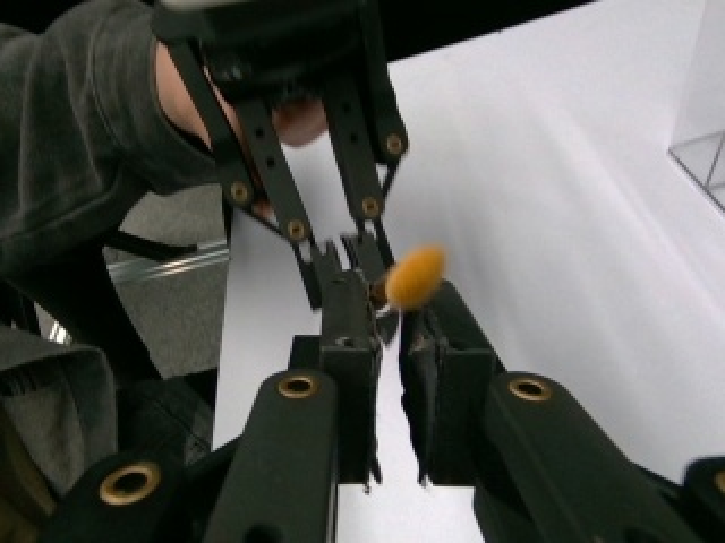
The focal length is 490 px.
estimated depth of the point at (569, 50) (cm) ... 40.0
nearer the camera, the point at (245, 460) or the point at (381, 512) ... point at (245, 460)
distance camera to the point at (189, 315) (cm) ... 116.1
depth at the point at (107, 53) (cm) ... 23.6
